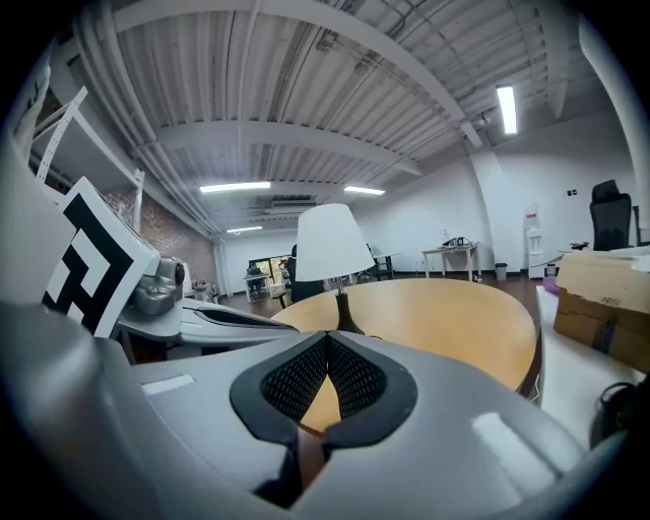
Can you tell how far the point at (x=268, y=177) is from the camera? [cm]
It's roughly 320.4 centimetres from the lens.
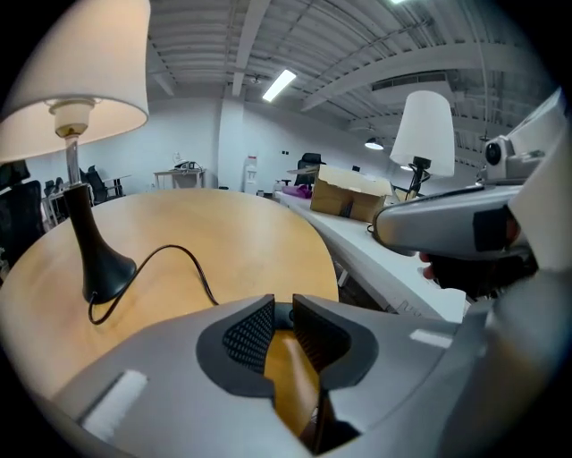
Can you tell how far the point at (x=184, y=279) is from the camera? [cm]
It's roughly 15.1 centimetres from the lens.
